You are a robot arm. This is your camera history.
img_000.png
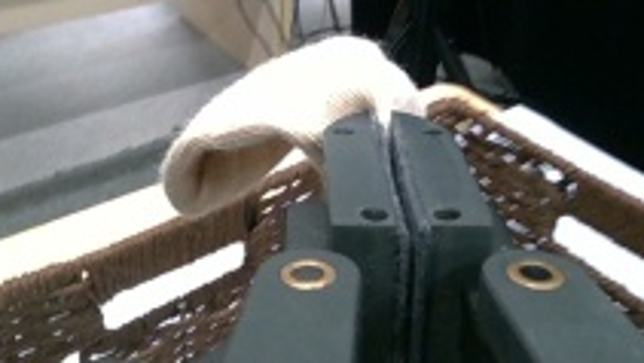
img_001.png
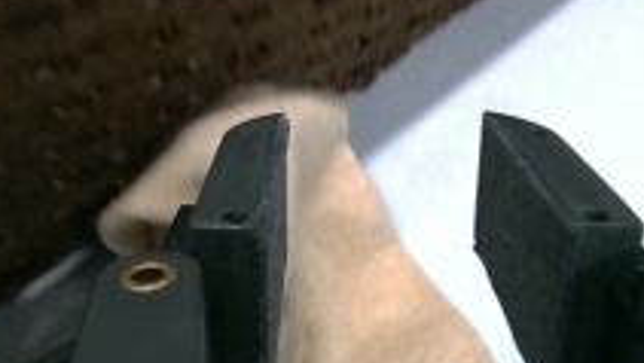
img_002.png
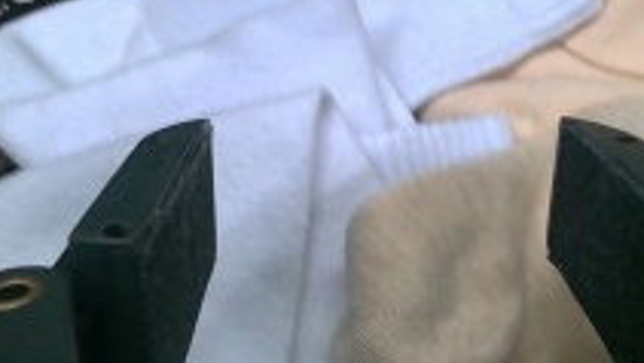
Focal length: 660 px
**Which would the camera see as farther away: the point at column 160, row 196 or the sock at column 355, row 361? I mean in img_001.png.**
sock at column 355, row 361

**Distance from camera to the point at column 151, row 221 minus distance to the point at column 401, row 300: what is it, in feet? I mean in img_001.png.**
-0.2

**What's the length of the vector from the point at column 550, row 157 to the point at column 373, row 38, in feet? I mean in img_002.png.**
0.2

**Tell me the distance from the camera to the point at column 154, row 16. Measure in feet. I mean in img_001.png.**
0.5

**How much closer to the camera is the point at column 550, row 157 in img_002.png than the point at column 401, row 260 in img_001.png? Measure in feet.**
0.2

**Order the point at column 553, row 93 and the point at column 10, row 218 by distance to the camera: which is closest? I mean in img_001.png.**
point at column 10, row 218

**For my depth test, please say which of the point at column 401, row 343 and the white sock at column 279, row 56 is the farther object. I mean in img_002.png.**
white sock at column 279, row 56

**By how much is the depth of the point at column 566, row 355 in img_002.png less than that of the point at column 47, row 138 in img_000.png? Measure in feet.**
5.0

